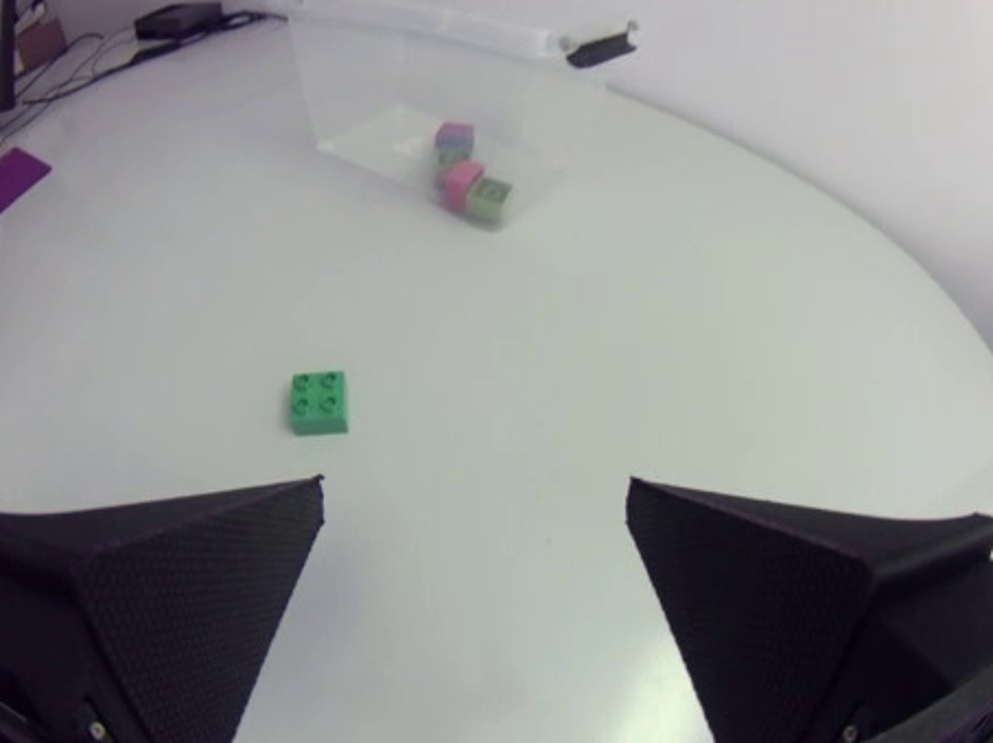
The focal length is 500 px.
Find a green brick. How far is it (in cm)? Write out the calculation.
Pixel: (318, 387)
Edge pixels: (318, 374), (318, 433)
Span in the image = 433 - 374 = 59 px
Actual span ≈ 3.4 cm
Distance = focal length × actual span / span in the image = 500 × 3.4 / 59 = 28.8 cm
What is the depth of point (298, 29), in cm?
34.6
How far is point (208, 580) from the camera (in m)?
0.06
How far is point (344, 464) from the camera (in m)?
0.27
